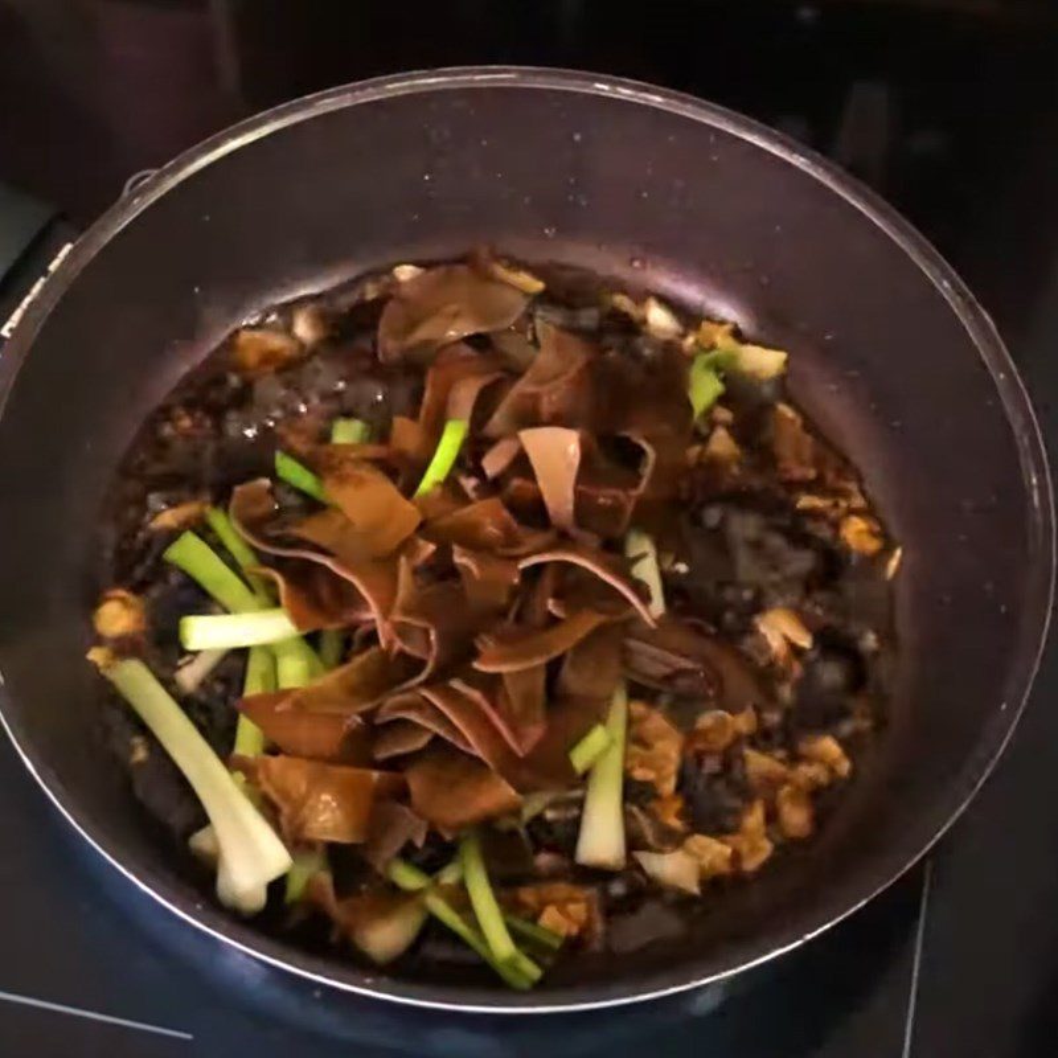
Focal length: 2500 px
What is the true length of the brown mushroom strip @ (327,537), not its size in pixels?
4.4 centimeters.
